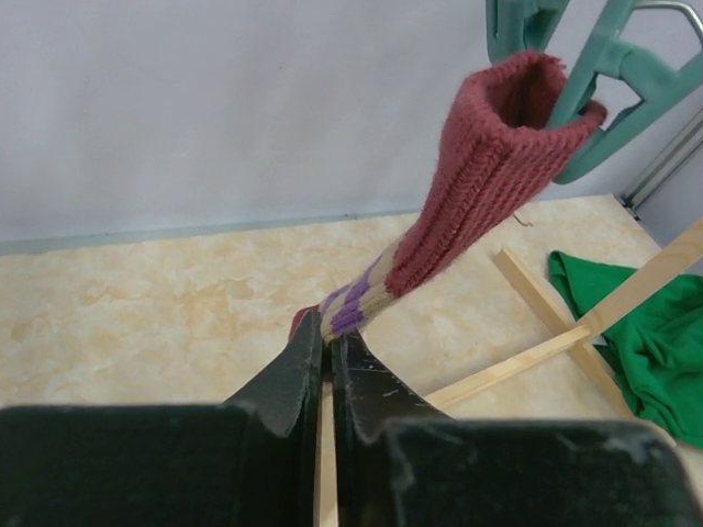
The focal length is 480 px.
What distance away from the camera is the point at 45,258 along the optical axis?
463 mm

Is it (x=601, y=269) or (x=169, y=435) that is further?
(x=601, y=269)

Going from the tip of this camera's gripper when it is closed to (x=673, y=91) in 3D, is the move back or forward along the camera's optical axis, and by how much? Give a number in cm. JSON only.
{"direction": "back", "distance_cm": 6.5}

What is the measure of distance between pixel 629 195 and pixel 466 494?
947 mm

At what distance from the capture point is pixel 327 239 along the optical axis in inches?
22.70

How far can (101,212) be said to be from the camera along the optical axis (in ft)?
1.616

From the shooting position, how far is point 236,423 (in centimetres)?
3.3

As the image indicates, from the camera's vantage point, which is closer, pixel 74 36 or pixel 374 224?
pixel 74 36

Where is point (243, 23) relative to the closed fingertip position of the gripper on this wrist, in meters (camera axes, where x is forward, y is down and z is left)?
(0.250, -0.224, 0.085)

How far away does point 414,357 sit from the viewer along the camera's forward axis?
50.3 cm

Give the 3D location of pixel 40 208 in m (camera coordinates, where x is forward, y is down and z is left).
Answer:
(0.462, -0.056, 0.316)

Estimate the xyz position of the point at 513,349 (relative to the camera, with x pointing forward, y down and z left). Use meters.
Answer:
(0.543, 0.097, -0.182)

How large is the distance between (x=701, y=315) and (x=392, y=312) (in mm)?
366

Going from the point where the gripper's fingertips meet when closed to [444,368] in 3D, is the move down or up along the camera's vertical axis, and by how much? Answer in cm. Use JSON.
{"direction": "down", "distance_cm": 9.1}

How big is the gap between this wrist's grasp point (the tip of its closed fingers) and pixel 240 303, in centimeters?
35.8

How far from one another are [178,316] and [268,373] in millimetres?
399

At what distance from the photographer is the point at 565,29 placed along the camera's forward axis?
530mm

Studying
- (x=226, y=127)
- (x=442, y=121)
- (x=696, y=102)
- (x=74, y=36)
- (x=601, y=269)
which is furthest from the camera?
(x=696, y=102)

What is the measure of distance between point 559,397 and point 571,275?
18.3cm

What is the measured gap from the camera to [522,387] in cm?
51.4

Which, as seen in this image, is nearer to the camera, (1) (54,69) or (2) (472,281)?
(1) (54,69)

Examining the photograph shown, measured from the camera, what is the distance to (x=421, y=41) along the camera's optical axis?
0.476 m

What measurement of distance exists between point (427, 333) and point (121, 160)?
36.6cm

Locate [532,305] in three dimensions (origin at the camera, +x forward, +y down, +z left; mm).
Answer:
(590, 52, -220)

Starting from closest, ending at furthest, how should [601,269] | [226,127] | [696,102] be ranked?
[226,127] < [601,269] < [696,102]

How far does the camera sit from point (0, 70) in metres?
0.356

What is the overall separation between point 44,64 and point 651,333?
2.190 ft
